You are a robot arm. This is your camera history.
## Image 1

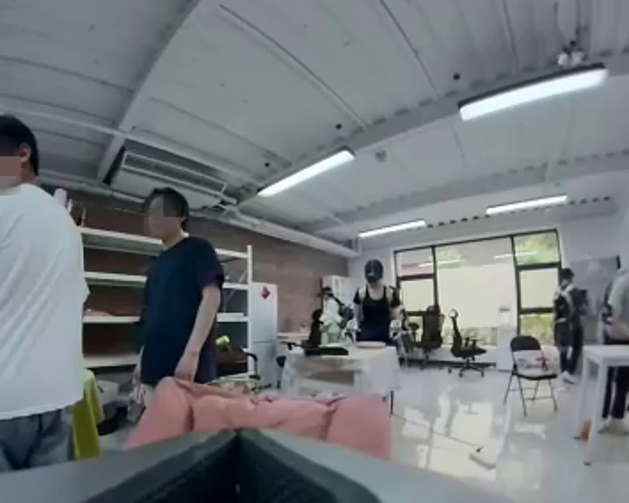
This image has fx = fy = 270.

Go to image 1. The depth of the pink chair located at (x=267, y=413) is 1.9 ft.
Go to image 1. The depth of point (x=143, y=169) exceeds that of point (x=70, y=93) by 2.9 ft.
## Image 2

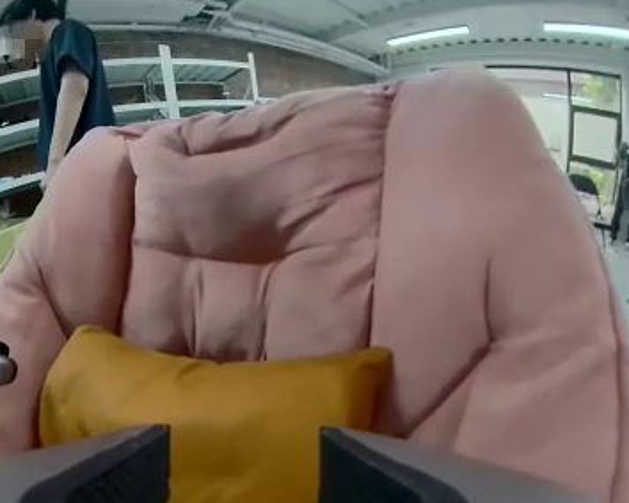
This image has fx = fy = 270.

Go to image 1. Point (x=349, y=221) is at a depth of 16.0 ft.
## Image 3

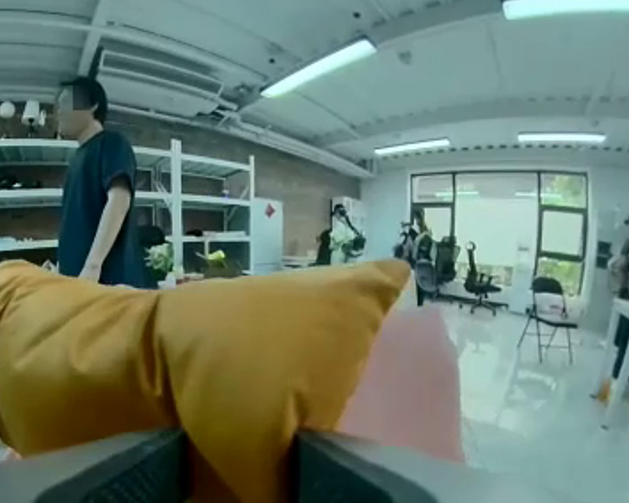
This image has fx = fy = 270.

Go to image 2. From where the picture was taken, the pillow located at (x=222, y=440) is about 0.5 ft away.
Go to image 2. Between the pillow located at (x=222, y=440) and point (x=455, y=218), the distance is 0.8 ft.
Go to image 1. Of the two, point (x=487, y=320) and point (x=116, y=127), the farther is point (x=487, y=320).
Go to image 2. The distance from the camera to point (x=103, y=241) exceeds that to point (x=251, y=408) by 0.5 ft.
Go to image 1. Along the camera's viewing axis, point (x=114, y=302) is 7.7 ft out.
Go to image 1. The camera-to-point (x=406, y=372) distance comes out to 15.1 ft.
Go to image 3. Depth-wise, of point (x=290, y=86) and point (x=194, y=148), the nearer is point (x=290, y=86).
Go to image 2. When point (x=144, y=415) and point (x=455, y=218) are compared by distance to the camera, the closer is point (x=144, y=415).
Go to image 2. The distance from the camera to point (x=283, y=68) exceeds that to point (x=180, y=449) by 11.3 ft.
